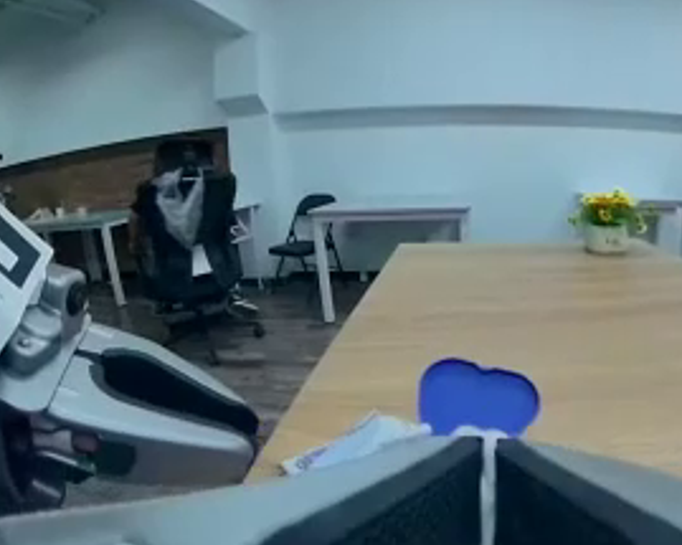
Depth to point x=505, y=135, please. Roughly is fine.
Roughly 2.7m.
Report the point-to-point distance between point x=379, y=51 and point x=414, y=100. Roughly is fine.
approx 0.5m
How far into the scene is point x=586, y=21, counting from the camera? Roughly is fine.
2.2m, roughly.
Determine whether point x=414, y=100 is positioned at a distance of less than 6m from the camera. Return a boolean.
true
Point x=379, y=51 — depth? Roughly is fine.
The camera is 2.8m from point x=379, y=51.
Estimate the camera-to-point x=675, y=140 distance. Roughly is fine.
It's about 2.2m away.
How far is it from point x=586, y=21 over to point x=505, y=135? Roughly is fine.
About 1.2m apart.
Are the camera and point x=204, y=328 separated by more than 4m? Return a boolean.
false
